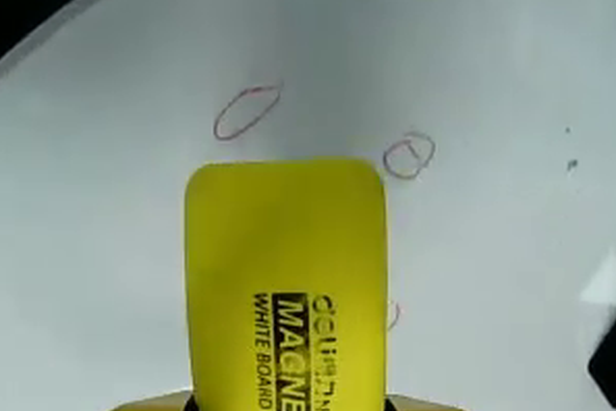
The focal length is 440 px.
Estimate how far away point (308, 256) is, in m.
0.094
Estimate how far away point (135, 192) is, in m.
0.267
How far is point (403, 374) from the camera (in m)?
0.274
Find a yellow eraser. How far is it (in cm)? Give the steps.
Location: (287, 237)
Edges: (191, 360), (384, 354)
Size in the image = sqrt((384 - 191)**2 + (360 - 354)**2) = 193 px
True size ~ 4.3 cm
Depth = focal length * true size / size in the image = 440 * 4.3 / 193 = 9.8 cm
